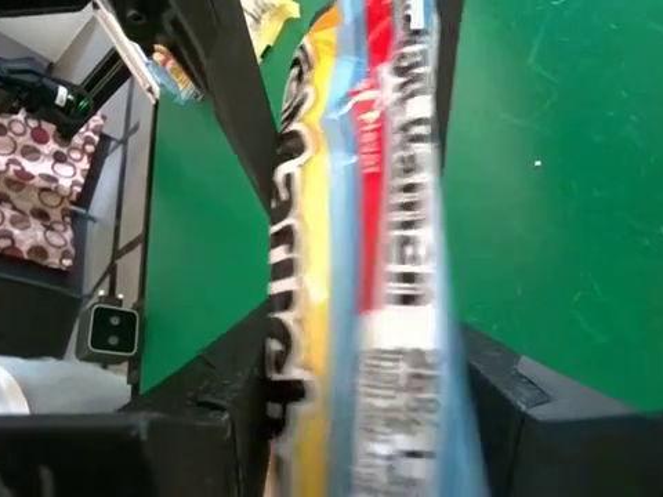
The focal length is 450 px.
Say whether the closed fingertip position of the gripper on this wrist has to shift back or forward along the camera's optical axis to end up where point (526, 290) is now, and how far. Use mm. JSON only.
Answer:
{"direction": "forward", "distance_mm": 111}

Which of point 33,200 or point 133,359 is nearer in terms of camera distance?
point 133,359

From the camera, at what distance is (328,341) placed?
0.072 m

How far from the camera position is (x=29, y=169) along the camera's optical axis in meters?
2.577

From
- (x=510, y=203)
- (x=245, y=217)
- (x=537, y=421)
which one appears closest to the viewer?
(x=537, y=421)

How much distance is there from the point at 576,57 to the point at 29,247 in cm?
289.7

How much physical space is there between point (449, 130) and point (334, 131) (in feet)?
0.693

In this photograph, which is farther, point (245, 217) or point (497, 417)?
point (245, 217)

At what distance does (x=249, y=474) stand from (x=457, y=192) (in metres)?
0.220

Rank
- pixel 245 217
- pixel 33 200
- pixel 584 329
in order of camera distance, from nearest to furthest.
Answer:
pixel 584 329
pixel 245 217
pixel 33 200

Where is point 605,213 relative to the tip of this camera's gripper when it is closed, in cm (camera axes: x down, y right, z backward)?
(-3.4, 12.0, -10.0)

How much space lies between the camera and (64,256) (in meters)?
2.650

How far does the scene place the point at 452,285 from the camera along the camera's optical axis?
0.245 meters

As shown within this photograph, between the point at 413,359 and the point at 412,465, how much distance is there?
1.5cm

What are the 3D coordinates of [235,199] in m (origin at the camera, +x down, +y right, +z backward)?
(-0.043, -0.085, -0.390)

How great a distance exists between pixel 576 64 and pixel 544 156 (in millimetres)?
53

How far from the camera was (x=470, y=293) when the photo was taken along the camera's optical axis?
237mm

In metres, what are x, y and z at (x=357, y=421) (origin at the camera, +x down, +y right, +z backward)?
(0.026, 0.004, -0.067)

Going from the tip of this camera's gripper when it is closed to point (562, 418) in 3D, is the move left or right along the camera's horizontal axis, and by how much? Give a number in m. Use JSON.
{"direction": "right", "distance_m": 0.023}

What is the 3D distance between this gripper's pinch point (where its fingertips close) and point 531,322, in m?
0.138

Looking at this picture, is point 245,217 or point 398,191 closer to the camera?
point 398,191

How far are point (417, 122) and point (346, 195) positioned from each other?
0.018 meters

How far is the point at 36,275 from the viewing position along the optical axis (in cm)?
247.4

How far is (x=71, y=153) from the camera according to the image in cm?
286.3

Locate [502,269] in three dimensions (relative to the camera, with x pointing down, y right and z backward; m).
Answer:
(0.011, 0.086, -0.231)

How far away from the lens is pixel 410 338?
0.068 meters

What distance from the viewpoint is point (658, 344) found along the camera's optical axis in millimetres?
183
